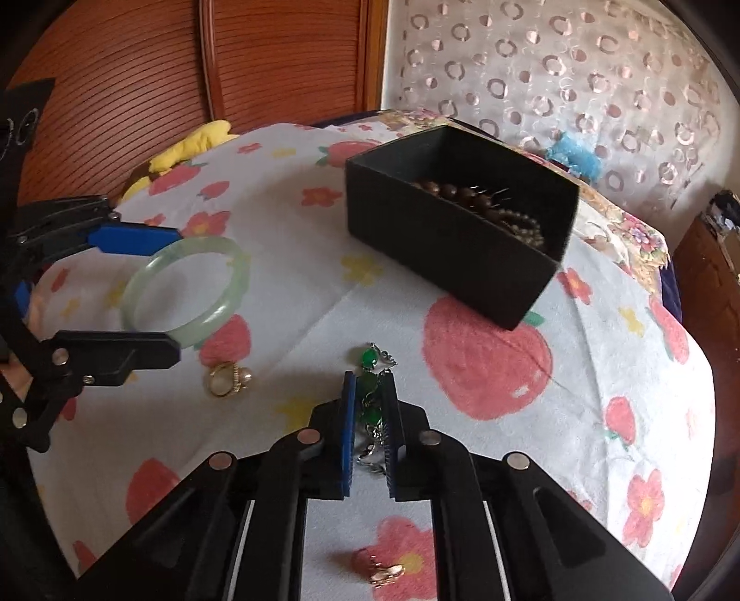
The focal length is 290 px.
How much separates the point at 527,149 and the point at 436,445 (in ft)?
6.871

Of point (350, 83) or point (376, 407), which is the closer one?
point (376, 407)

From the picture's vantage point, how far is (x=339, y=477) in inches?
2.59

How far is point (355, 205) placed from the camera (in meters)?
0.166

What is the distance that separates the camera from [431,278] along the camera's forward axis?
0.165 metres

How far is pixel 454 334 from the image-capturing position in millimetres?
148

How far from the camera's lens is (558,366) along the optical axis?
5.37 inches

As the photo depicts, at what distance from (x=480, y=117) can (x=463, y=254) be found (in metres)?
2.041

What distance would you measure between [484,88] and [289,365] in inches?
82.58

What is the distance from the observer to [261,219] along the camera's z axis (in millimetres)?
204

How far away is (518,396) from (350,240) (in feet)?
0.466

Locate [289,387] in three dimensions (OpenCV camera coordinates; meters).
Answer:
(-0.038, 0.036, 0.129)

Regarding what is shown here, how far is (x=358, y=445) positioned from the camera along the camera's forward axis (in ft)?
0.373

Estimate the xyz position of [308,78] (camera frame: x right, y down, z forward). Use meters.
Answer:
(-0.228, -0.873, 0.783)

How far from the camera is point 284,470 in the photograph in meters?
0.062

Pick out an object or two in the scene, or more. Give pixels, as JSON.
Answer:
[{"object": "green-stone bracelet", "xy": [369, 384]}]

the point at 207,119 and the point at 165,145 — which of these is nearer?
the point at 165,145
